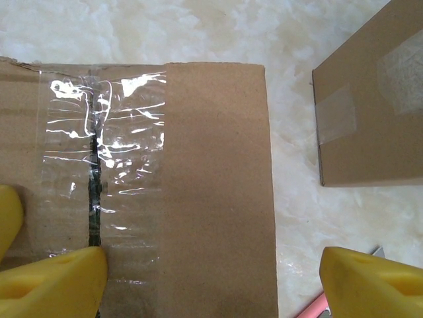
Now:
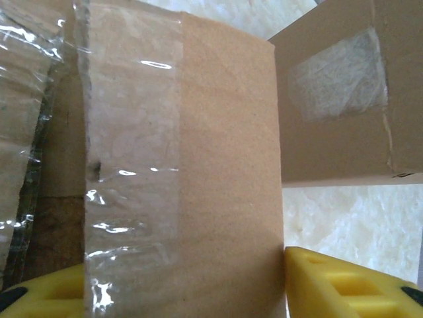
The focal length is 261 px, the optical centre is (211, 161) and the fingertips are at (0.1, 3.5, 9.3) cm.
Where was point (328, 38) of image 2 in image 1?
[419, 20]
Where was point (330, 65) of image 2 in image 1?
[421, 50]
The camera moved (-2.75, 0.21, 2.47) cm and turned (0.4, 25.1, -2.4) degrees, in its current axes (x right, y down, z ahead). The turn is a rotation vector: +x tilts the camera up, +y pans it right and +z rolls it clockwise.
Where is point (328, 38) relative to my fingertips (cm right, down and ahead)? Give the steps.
In image 1: (419, 20)
Lens distortion: small
Corrected for the turn = (419, 20) rotated by (-0.4, -25.1, 2.4) degrees = (277, 55)
Shift in x = 277 - 328 = -51 px
Pixels from centre = 277 - 211 = 66 px
Depth = (focal length × move right - pixels from centre × move ahead) / shift = (261 × (-2.75) - 66 × 2.47) / (-51) = (-717.75 - 163.02) / (-51) = -880.77 / (-51) = 17.3 cm
Right of the camera ≈ 7.8 cm
Down from the camera ≈ -8.3 cm
From the fingertips = (right, down, depth) - fingertips = (7.8, -8.3, 17.3) - (0.1, 3.5, 9.3) = (7.7, -11.8, 8.0) cm
Would the fingertips close on that exact spot? no
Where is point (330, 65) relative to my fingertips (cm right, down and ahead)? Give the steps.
In image 1: (421, 50)
Lens distortion: small
Corrected for the turn = (421, 50) rotated by (-0.4, -25.1, 2.4) degrees = (278, 79)
Shift in x = 278 - 330 = -52 px
Pixels from centre = 278 - 211 = 67 px
Depth = (focal length × move right - pixels from centre × move ahead) / shift = (261 × (-2.75) - 67 × 2.47) / (-52) = (-717.75 - 165.49) / (-52) = -883.24 / (-52) = 17.0 cm
Right of the camera ≈ 7.9 cm
Down from the camera ≈ -6.3 cm
From the fingertips = (right, down, depth) - fingertips = (7.9, -6.3, 17.0) - (0.1, 3.5, 9.3) = (7.8, -9.8, 7.7) cm
Would the fingertips close on that exact spot? no
